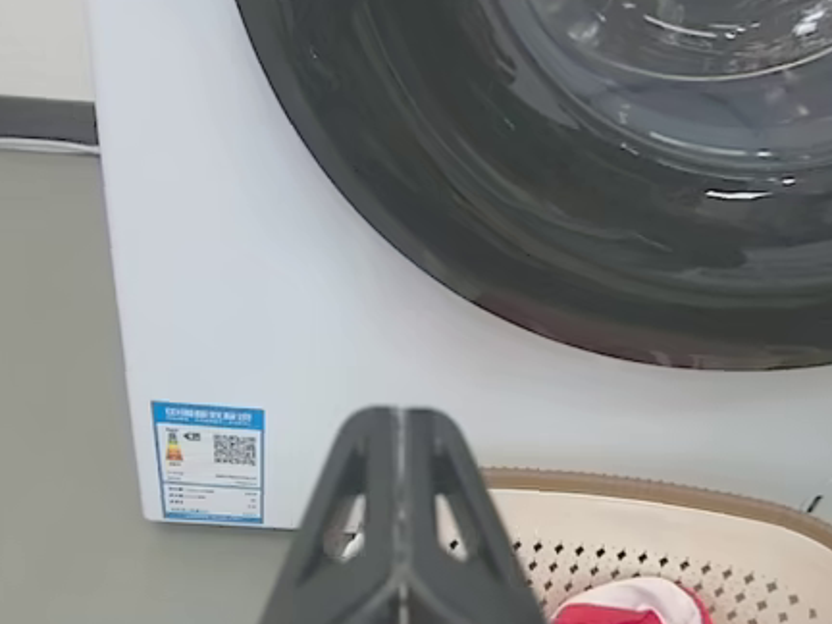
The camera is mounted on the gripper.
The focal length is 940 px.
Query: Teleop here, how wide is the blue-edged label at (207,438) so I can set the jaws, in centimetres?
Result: 6 centimetres.
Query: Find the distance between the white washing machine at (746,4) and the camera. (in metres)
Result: 0.44 metres.
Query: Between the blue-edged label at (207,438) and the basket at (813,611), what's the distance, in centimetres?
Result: 36 centimetres.
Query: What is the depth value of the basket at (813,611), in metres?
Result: 0.52 metres.
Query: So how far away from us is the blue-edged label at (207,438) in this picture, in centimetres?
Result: 57 centimetres.
